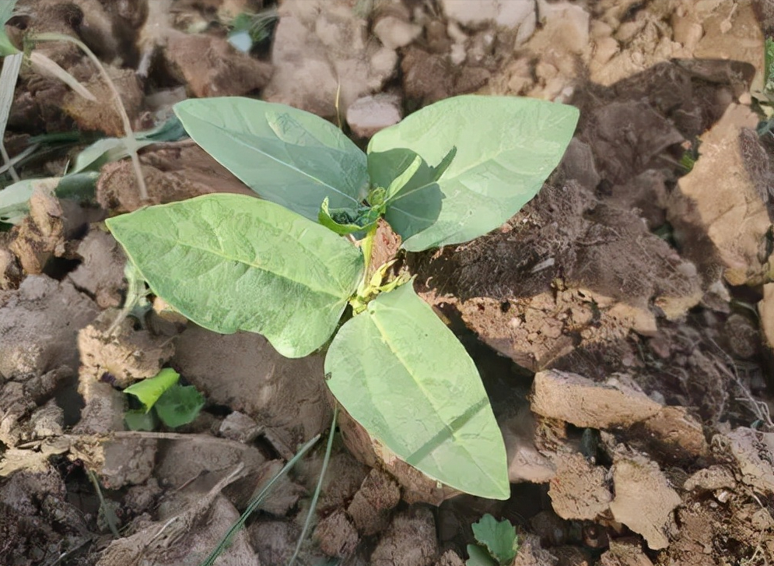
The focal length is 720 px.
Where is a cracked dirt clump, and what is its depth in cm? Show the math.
Pixel: (120, 351)
Opposite edges: (78, 348), (173, 354)
Span in pixels = sqrt((173 - 78)^2 + (354 - 348)^2) = 95 px
Physical span: about 3.0 cm
Distance from the camera = focal length * physical span / span in pixels = 720 * 3.0 / 95 = 22.7 cm
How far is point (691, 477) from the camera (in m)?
0.210
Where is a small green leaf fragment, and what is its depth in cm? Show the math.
Pixel: (153, 387)
Opposite edges: (135, 396), (177, 373)
Span in pixels = sqrt((177 - 135)^2 + (396 - 373)^2) = 48 px
Physical span: about 1.5 cm
Distance from the camera = focal length * physical span / span in pixels = 720 * 1.5 / 48 = 22.5 cm
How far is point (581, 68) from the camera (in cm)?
29.7
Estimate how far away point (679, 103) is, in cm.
29.3
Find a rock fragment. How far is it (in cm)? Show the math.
Pixel: (590, 401)
Opposite edges: (534, 391), (658, 412)
Span in pixels = sqrt((658 - 534)^2 + (412 - 391)^2) = 126 px
Physical span: about 3.9 cm
Distance from the camera = focal length * physical span / span in pixels = 720 * 3.9 / 126 = 22.3 cm
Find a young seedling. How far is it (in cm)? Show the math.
Pixel: (329, 275)
Opposite edges: (177, 115), (504, 450)
Span in pixels = sqrt((504 - 177)^2 + (450 - 115)^2) = 468 px
Physical span: about 13.0 cm
Distance from the camera = focal length * physical span / span in pixels = 720 * 13.0 / 468 = 20.0 cm
